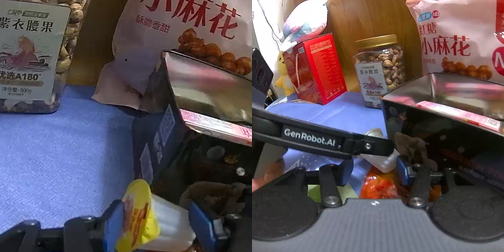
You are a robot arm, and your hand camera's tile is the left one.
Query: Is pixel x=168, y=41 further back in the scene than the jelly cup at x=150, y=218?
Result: Yes
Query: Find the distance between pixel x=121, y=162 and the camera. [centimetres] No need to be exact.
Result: 22 cm
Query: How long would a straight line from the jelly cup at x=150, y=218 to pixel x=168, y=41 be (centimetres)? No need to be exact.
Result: 17 cm
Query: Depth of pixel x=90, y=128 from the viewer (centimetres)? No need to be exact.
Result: 24 cm
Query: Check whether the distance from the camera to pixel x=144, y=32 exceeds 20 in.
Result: No
